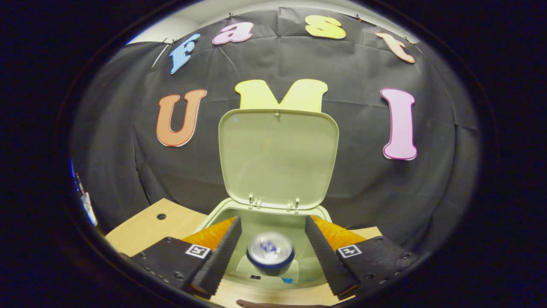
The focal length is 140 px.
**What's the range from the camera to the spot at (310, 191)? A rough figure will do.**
23 centimeters or so.

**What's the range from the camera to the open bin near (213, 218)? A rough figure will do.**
19 centimeters or so.

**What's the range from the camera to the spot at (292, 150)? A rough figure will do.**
21 centimeters or so.

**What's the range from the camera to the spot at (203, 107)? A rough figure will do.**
46 centimeters or so.

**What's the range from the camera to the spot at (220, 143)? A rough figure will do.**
21 centimeters or so.

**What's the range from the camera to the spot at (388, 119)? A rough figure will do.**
32 centimeters or so.

